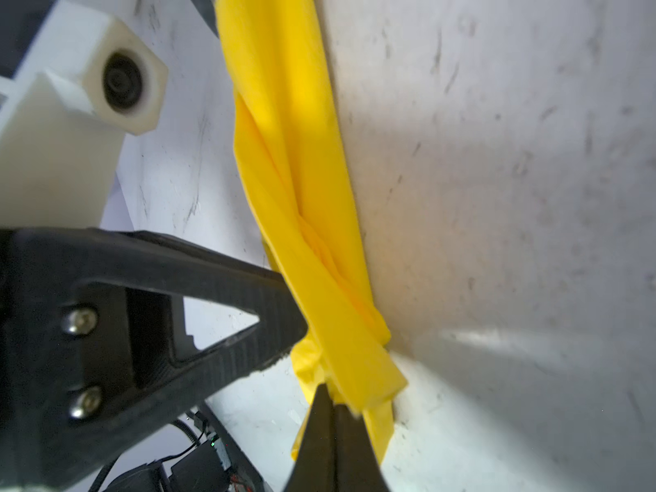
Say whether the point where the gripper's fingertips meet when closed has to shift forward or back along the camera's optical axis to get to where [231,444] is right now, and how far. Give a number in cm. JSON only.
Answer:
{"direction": "forward", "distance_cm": 26.2}

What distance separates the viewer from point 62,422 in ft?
0.247

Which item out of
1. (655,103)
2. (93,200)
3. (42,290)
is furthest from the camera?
(93,200)

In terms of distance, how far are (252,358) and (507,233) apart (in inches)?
3.13

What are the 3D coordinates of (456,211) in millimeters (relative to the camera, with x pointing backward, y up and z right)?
(-74, 9, 35)

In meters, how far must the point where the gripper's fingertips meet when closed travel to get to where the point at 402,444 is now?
0.049

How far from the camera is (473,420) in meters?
0.090

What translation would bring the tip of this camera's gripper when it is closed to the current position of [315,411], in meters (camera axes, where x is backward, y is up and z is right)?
(0.017, 0.004, -0.004)

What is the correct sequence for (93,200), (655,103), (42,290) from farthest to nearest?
(93,200)
(42,290)
(655,103)

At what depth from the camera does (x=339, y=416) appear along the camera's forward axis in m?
0.077

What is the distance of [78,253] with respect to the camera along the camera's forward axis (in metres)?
0.076

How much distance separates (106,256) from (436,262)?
94mm

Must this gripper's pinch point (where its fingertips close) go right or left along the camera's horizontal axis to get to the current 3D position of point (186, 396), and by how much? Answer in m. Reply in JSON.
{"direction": "left", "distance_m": 0.043}

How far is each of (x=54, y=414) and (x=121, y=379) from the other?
0.64 inches

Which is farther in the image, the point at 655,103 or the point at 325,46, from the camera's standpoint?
the point at 325,46

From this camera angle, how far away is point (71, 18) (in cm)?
8.8

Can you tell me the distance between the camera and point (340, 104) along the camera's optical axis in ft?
0.299

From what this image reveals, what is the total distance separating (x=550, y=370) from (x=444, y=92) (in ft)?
0.231

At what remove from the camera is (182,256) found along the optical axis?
88mm

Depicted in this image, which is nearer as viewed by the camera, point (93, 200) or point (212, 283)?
point (212, 283)

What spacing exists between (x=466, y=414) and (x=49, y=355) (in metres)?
0.122

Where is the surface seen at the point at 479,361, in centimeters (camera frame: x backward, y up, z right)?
(-8.2, -3.2, 4.5)

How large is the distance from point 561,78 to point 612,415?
0.229 feet

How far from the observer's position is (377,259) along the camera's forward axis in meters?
0.100

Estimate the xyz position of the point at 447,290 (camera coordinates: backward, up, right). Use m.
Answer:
(-0.083, -0.012, 0.036)

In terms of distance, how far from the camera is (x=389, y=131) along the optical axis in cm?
8.1

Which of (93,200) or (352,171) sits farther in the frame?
(93,200)
